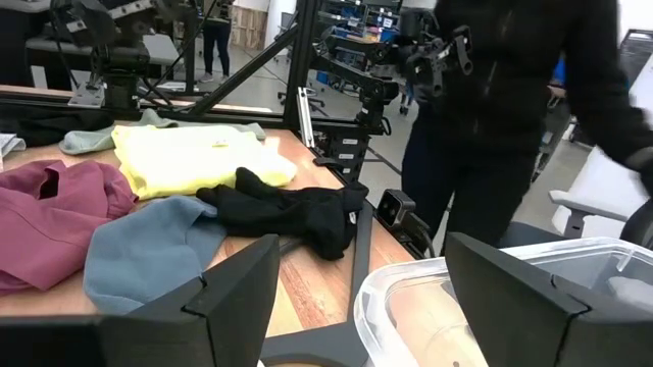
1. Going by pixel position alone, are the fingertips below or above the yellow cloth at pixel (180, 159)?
below
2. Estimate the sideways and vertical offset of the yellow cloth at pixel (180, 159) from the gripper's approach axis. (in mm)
left 231, down 72
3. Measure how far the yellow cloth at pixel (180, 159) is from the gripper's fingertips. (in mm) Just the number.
443
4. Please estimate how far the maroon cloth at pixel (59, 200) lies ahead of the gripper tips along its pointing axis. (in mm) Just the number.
202
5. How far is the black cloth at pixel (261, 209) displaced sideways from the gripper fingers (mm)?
left 93
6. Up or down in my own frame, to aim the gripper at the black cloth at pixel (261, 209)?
down
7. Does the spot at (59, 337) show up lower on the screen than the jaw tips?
yes
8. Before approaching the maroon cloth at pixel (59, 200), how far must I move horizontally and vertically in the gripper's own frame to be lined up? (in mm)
left 278, down 67
